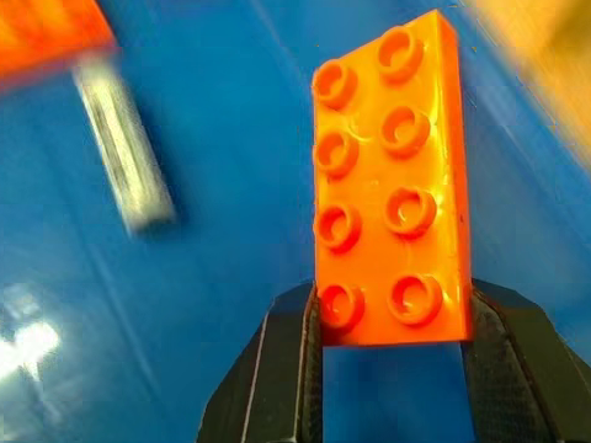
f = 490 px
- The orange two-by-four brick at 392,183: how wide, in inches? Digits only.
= 1.2
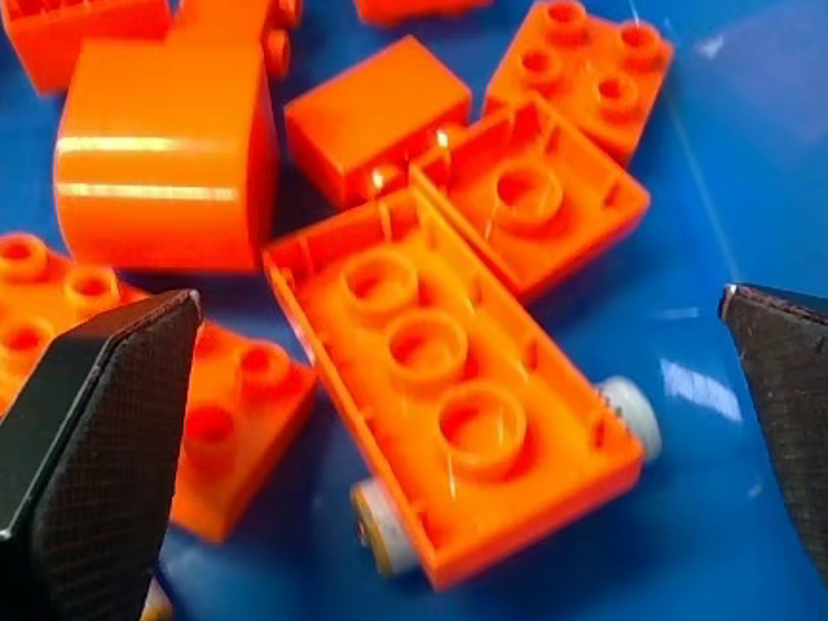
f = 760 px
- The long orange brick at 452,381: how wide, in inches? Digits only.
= 1.2
